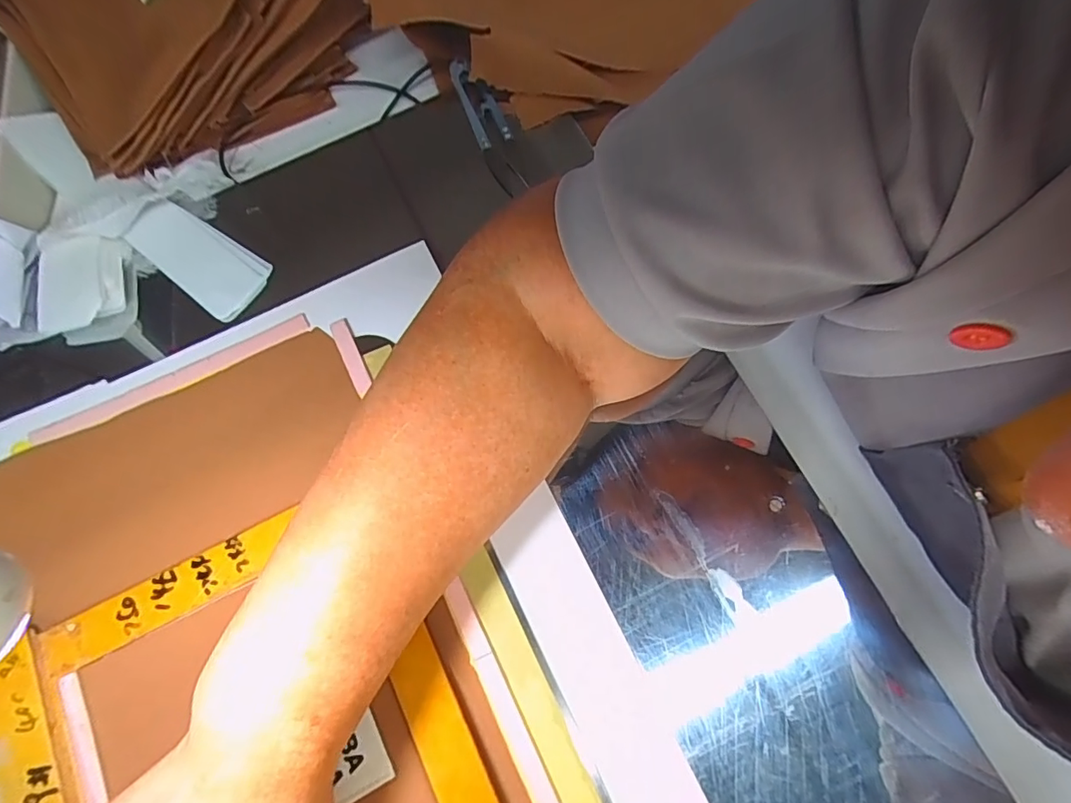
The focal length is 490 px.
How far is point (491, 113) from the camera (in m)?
0.314
